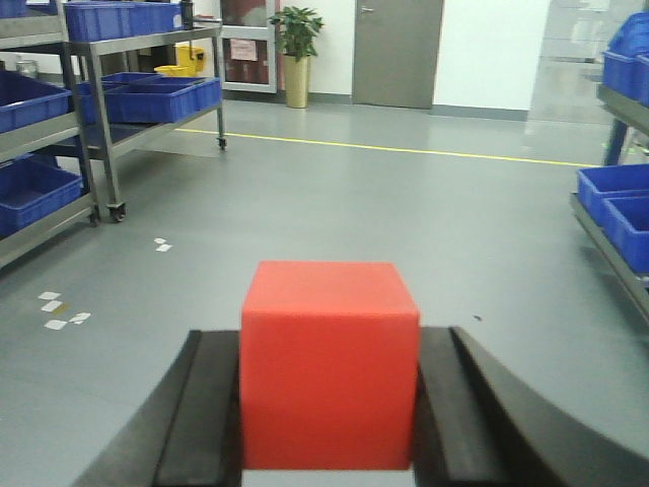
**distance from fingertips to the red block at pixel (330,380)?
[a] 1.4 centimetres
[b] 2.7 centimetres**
b

